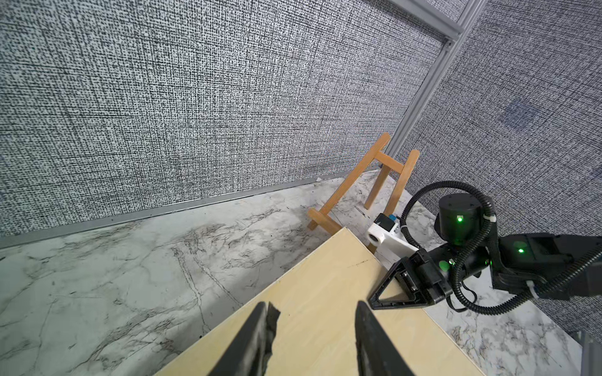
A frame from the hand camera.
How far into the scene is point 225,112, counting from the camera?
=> Maybe 43.6 centimeters.
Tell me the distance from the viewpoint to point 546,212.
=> It's 56.7 centimeters away.
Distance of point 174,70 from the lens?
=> It's 34.7 centimeters away.
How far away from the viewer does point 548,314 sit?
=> Point 548,314 sits about 59.8 centimeters away.
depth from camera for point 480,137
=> Close to 64.8 centimeters.
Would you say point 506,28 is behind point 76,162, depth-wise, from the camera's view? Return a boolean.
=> True
